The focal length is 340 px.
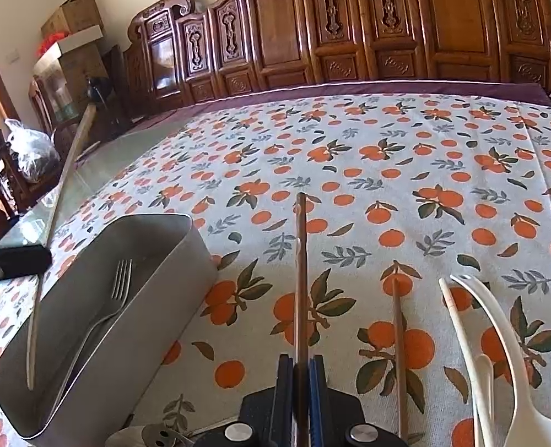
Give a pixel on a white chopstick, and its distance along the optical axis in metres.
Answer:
[465, 353], 0.156 metres

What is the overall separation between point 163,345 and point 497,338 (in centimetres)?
22.3

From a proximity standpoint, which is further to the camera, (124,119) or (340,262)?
(124,119)

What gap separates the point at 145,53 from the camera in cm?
168.0

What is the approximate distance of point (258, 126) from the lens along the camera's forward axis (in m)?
0.59

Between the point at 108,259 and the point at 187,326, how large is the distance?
0.12m

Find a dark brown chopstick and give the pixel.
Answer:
(301, 270)

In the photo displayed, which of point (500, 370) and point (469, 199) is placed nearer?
point (500, 370)

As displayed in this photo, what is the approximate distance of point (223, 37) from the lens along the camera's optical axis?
4.625 feet

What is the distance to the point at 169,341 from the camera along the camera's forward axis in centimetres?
22.8

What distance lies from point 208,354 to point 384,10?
1.27m

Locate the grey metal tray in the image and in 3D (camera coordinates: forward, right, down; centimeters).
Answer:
(170, 265), at (22.7, -7.3, 2.7)

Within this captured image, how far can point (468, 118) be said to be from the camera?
16.81 inches

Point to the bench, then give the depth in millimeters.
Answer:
(456, 17), 899 millimeters

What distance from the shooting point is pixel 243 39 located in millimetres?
1364

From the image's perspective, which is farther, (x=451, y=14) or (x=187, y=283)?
(x=451, y=14)

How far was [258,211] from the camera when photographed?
34.7 centimetres

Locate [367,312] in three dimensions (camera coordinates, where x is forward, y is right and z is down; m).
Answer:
(0.208, 0.060, 0.057)

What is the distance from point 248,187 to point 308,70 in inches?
42.16

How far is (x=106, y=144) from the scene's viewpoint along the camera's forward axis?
1.53 metres

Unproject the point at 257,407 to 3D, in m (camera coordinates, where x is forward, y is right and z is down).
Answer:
(0.086, -0.006, 0.052)
